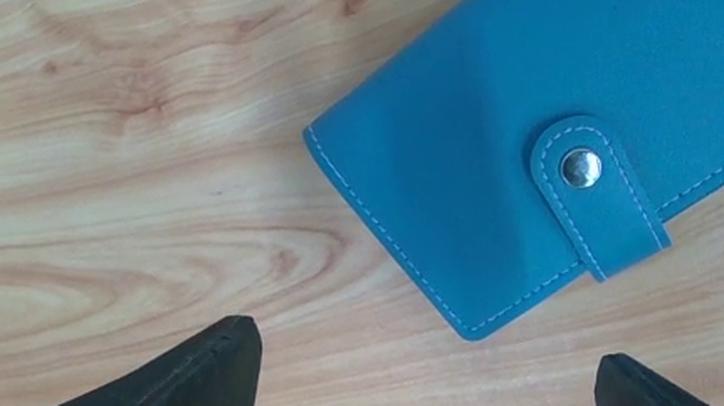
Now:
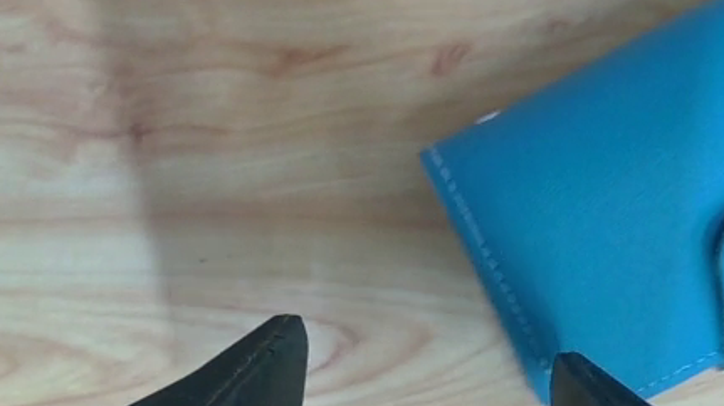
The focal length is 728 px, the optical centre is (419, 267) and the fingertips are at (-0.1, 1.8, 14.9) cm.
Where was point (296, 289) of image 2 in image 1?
[287, 206]
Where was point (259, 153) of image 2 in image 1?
[239, 103]
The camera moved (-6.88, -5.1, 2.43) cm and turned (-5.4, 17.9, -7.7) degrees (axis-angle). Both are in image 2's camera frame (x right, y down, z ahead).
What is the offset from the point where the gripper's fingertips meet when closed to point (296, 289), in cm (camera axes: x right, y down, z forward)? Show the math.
In image 1: (287, 206)
Lens distortion: small
Without the rotation = (287, 206) rotated by (5.4, -17.9, 7.7) degrees = (42, 88)
Shift in x = 42 - 296 = -254 px
Pixels from centre = 42 - 419 = -377 px
Depth = (focal length * move right - pixels from centre * move ahead) / shift = (728 * (-6.88) - (-377) * 2.43) / (-254) = (-5008.64 - (-916.11)) / (-254) = -4092.53 / (-254) = 16.1 cm
Right of the camera = (x - centre x) * depth / focal length = (296 - 419) * 16.1 / 728 = -2.7 cm
Down from the camera = (y - centre y) * depth / focal length = (289 - 267) * 16.1 / 728 = 0.5 cm
Offset = (right, down, depth) - fingertips = (-2.7, 0.5, 16.1) - (-0.1, 1.8, 14.9) = (-2.6, -1.3, 1.2) cm
Between the fingers? no
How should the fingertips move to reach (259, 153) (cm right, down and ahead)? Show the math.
In image 1: (239, 103)
Lens distortion: small
Without the rotation = (239, 103) rotated by (5.4, -17.9, 7.7) degrees = (-7, -44)
Shift in x = -7 - 259 = -266 px
Pixels from centre = -7 - 419 = -426 px
Depth = (focal length * move right - pixels from centre * move ahead) / shift = (728 * (-6.88) - (-426) * 2.43) / (-266) = (-5008.64 - (-1035.18)) / (-266) = -3973.46 / (-266) = 14.9 cm
Right of the camera = (x - centre x) * depth / focal length = (259 - 419) * 14.9 / 728 = -3.3 cm
Down from the camera = (y - centre y) * depth / focal length = (153 - 267) * 14.9 / 728 = -2.3 cm
Offset = (right, down, depth) - fingertips = (-3.3, -2.3, 14.9) - (-0.1, 1.8, 14.9) = (-3.2, -4.1, 0.0) cm
Between the fingers? no
